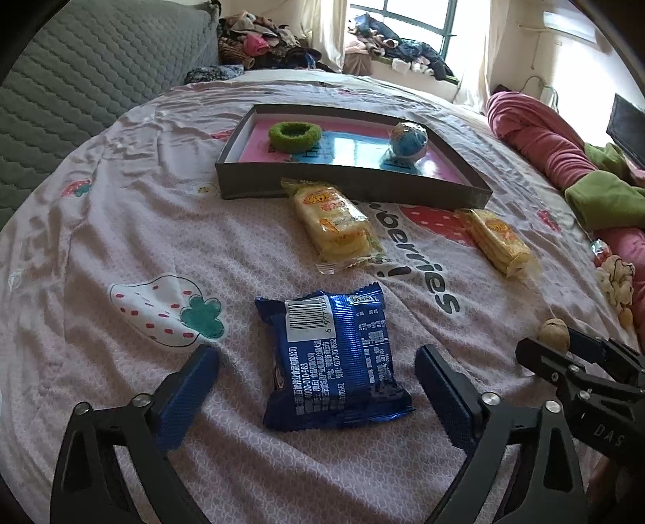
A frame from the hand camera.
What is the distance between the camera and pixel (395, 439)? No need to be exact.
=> About 9 centimeters.
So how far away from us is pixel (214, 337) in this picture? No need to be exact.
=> Roughly 12 centimeters.
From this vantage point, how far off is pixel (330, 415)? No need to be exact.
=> About 10 centimeters.
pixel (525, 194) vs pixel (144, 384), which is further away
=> Pixel (525, 194) is deeper.
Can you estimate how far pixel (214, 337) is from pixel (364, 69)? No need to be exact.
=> Approximately 281 centimeters.
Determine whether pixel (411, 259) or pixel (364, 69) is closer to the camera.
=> The nearer one is pixel (411, 259).
